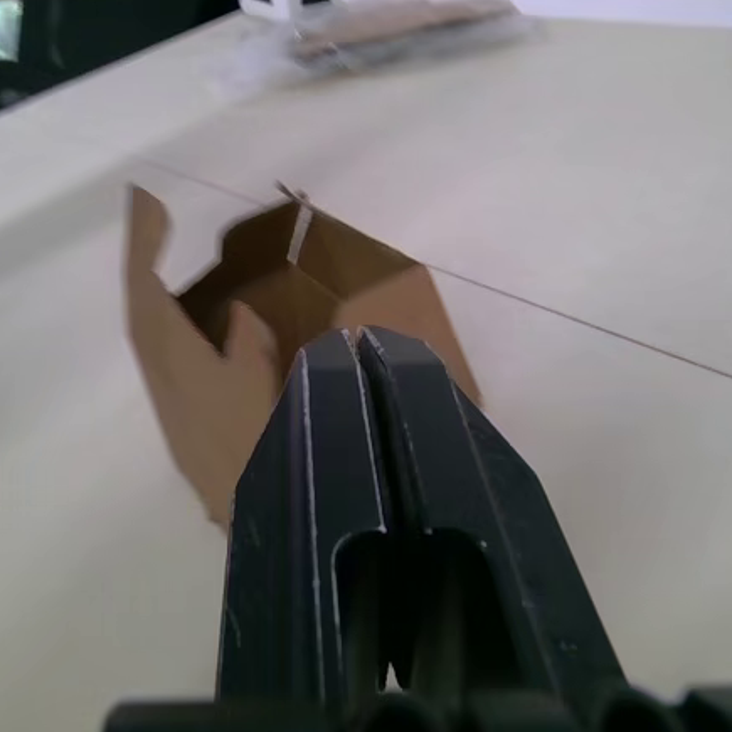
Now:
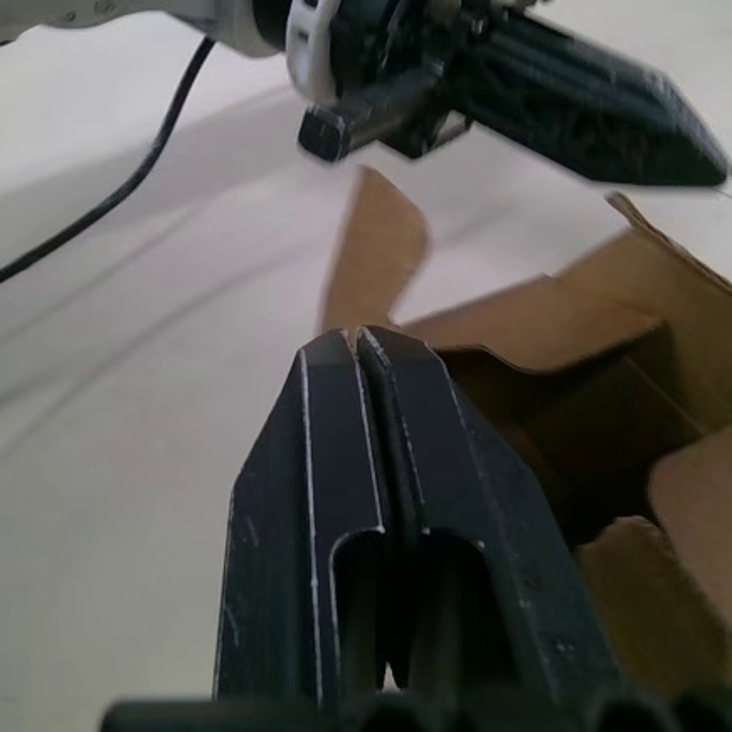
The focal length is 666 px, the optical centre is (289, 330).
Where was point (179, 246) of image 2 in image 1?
out of view
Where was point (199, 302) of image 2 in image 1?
out of view
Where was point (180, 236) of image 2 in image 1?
out of view
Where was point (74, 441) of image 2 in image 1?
out of view
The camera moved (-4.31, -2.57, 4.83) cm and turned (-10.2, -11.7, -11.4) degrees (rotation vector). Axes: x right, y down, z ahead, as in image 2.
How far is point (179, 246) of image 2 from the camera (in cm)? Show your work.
Same point in image 1: out of view, so can't triangulate
Depth by eye ≈ 31.5 cm
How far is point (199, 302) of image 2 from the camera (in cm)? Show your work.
Same point in image 1: out of view, so can't triangulate
Depth by eye ≈ 28.9 cm
